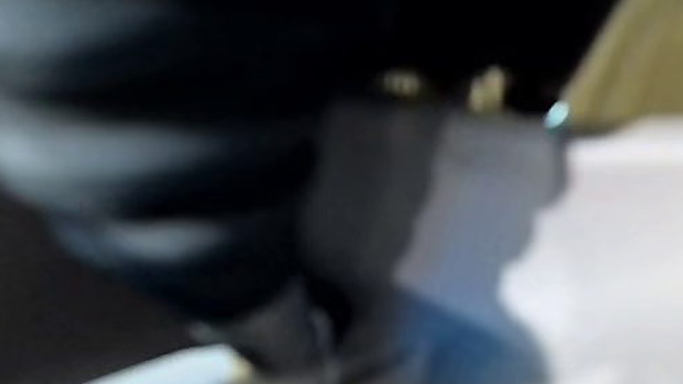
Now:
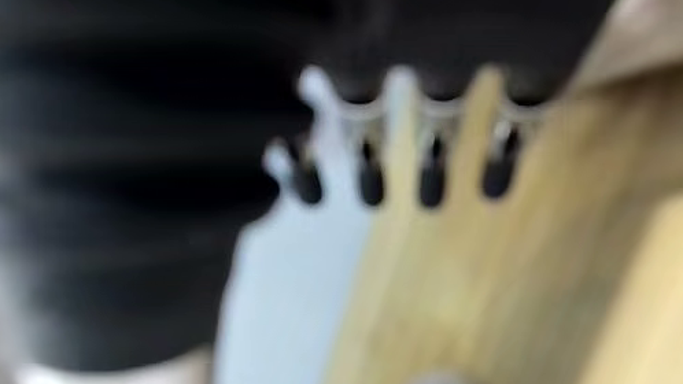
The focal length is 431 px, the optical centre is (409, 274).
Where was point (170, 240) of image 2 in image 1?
on the gripper
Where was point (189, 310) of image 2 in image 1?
on the gripper
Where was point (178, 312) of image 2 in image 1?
on the gripper
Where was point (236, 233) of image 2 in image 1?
on the gripper
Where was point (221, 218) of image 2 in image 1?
on the gripper
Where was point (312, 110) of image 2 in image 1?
on the gripper
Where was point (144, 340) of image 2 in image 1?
on the gripper
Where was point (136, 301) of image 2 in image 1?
on the gripper
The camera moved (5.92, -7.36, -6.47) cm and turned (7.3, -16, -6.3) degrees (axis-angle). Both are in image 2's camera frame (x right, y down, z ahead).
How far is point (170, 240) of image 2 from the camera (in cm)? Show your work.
Match in image 1: it moves with the camera, so can't triangulate
Depth ≈ 6.0 cm
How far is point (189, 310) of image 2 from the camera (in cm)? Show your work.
Match in image 1: it moves with the camera, so can't triangulate
Depth ≈ 7.5 cm
